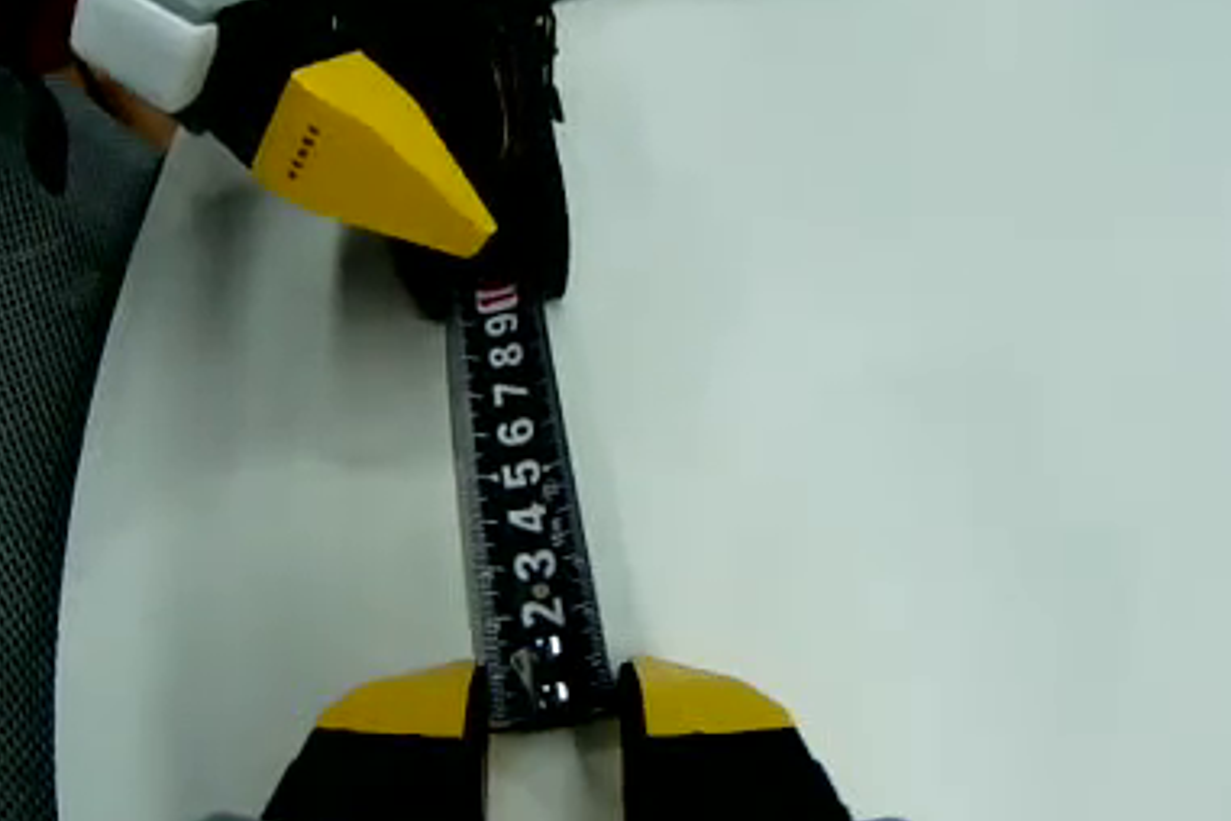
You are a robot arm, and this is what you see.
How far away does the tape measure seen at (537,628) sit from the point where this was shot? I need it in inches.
about 4.7 in
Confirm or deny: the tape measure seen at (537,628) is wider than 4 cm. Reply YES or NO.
NO
